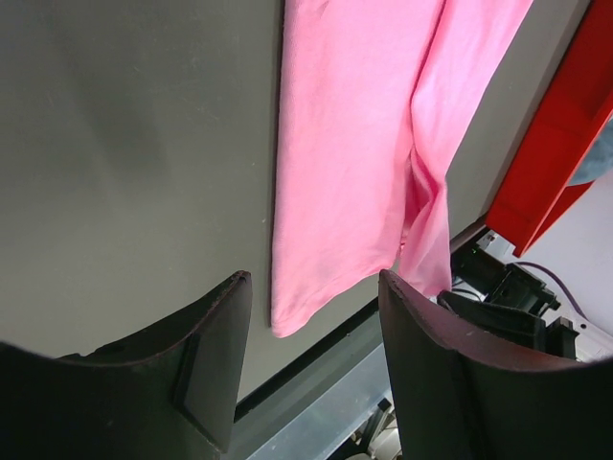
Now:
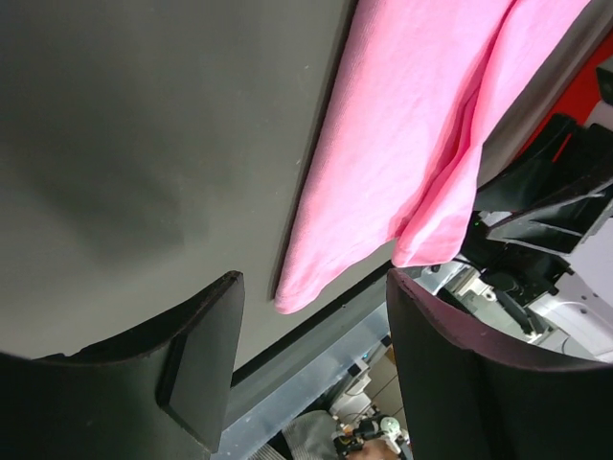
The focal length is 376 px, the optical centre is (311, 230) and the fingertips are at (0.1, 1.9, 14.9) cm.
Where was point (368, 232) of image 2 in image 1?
[345, 267]
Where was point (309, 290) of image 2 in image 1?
[298, 317]
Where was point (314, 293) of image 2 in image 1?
[303, 320]
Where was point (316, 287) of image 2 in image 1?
[304, 314]
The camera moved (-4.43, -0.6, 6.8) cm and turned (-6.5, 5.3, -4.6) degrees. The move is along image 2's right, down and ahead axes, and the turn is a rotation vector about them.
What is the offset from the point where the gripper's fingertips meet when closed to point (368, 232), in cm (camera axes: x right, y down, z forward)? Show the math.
Match in image 1: (345, 267)
Lens distortion: small
With the camera's turn undone = (345, 267) rotated by (6.5, -5.3, 4.6) degrees = (309, 225)
Shift in x = 309 - 368 = -59 px
Pixels from centre = 309 - 311 = -2 px
Depth = (focal length · move right - pixels from centre · move ahead) / shift = (376 · (-4.43) - (-2) · 6.8) / (-59) = (-1665.68 - (-13.6)) / (-59) = -1652.08 / (-59) = 28.0 cm
Right of the camera = (x - centre x) · depth / focal length = (368 - 311) · 28.0 / 376 = 4.2 cm
Down from the camera = (y - centre y) · depth / focal length = (232 - 230) · 28.0 / 376 = 0.1 cm
From the fingertips = (right, down, depth) - fingertips = (4.2, 0.1, 28.0) - (0.1, 1.9, 14.9) = (4.1, -1.8, 13.1) cm
Between the fingers? no
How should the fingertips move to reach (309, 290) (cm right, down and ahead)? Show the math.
Match in image 1: (298, 317)
Lens distortion: small
With the camera's turn undone = (298, 317) rotated by (6.5, -5.3, 4.6) degrees = (258, 271)
Shift in x = 258 - 309 = -51 px
Pixels from centre = 258 - 311 = -53 px
Depth = (focal length · move right - pixels from centre · move ahead) / shift = (376 · (-4.43) - (-53) · 6.8) / (-51) = (-1665.68 - (-360.4)) / (-51) = -1305.28 / (-51) = 25.6 cm
Right of the camera = (x - centre x) · depth / focal length = (309 - 311) · 25.6 / 376 = -0.1 cm
Down from the camera = (y - centre y) · depth / focal length = (290 - 230) · 25.6 / 376 = 4.1 cm
From the fingertips = (right, down, depth) - fingertips = (-0.1, 4.1, 25.6) - (0.1, 1.9, 14.9) = (-0.2, 2.2, 10.7) cm
Between the fingers? no
